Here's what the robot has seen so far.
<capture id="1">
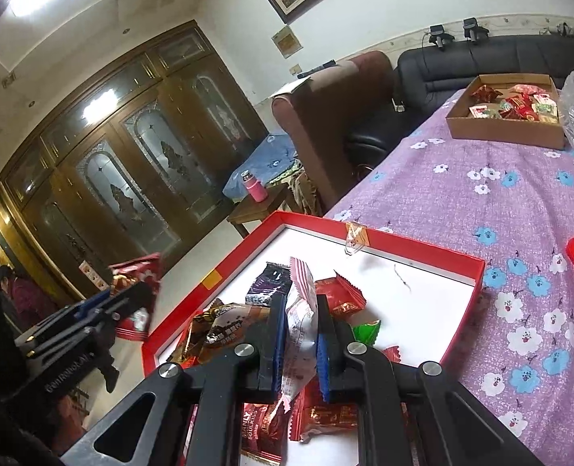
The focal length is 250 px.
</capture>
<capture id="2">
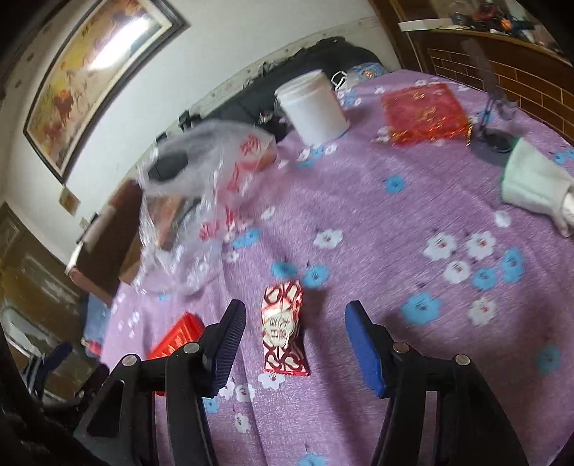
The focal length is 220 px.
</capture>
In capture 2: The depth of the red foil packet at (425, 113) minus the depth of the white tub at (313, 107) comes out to -0.06 m.
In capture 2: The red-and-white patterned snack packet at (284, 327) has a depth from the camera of 0.15 m.
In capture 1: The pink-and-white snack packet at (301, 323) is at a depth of 0.09 m.
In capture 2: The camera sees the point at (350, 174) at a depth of 0.24 m.
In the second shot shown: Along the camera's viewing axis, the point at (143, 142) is 1.40 m out.
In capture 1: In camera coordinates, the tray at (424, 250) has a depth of 0.17 m.
